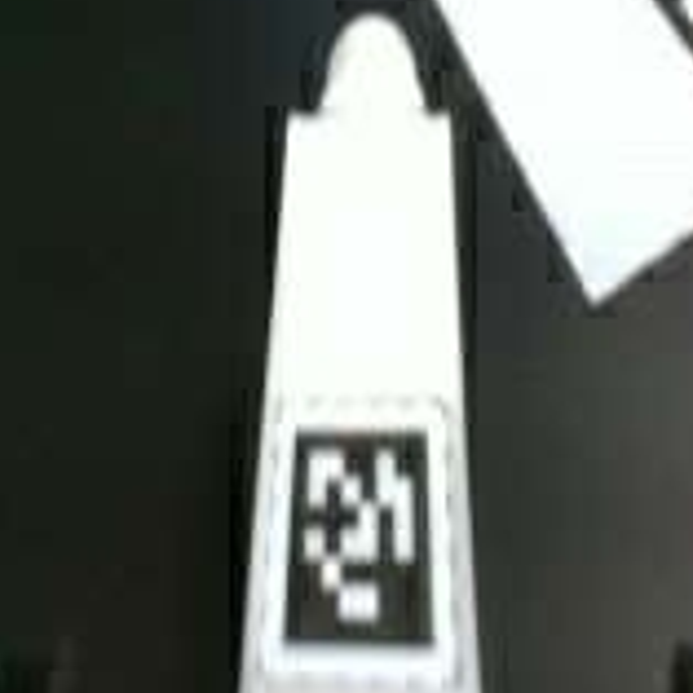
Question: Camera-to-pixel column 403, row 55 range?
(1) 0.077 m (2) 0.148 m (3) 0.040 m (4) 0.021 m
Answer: 2

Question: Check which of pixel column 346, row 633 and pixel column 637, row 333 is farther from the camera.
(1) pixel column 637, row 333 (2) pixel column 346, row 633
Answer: 1

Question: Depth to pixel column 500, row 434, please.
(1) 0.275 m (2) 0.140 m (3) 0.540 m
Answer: 2

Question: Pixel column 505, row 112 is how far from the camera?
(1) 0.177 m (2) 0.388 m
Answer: 1

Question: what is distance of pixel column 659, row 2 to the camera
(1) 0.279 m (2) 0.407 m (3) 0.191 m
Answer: 3

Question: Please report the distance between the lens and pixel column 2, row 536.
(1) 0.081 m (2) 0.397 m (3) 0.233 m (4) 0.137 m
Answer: 4

